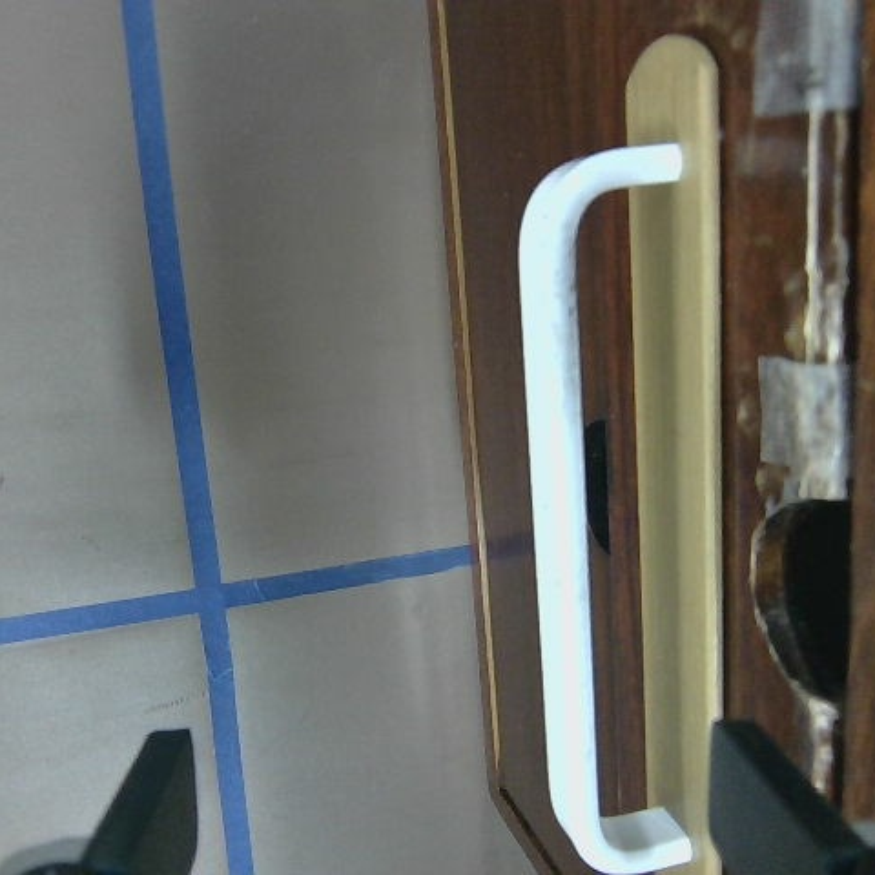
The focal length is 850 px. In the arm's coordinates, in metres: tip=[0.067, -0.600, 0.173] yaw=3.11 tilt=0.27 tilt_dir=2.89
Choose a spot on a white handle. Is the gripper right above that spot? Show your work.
White handle: at (556, 509)
Spot straight below the gripper: (295, 515)
Error right in the image ≈ 0.032 m
Error up in the image ≈ 0.038 m
Image right, in the arm's axes = (cos(yaw), sin(yaw)) = (cos(3.11), sin(3.11)) = (-1.000, 0.032)
Image up, in the arm's axes = (-sin(yaw), cos(yaw)) = (-0.032, -1.000)
Move = error right * image right + error up * image up = 0.032 * (-1.000, 0.032) + 0.038 * (-0.032, -1.000) = (-0.033, -0.037) m
New position = tip + move = (0.067, -0.600) + (-0.033, -0.037) = (0.034, -0.637) m
Length of the move = sqrt((-0.033)^2 + (-0.037)^2) = 0.050 m
Lined up (within 0.02 m)? 0.050 >= 0.02, so no
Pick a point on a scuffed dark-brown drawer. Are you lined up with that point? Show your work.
Scuffed dark-brown drawer: at (786, 239)
Spot straight below the gripper: (295, 515)
Error right in the image ≈ 0.058 m
Error up in the image ≈ 0.092 m
Image right, in the arm's axes = (cos(yaw), sin(yaw)) = (cos(3.11), sin(3.11)) = (-1.000, 0.032)
Image up, in the arm's axes = (-sin(yaw), cos(yaw)) = (-0.032, -1.000)
Move = error right * image right + error up * image up = 0.058 * (-1.000, 0.032) + 0.092 * (-0.032, -1.000) = (-0.061, -0.090) m
New position = tip + move = (0.067, -0.600) + (-0.061, -0.090) = (0.006, -0.690) m
Length of the move = sqrt((-0.061)^2 + (-0.090)^2) = 0.109 m
Lined up (within 0.02 m)? 0.109 >= 0.02, so no
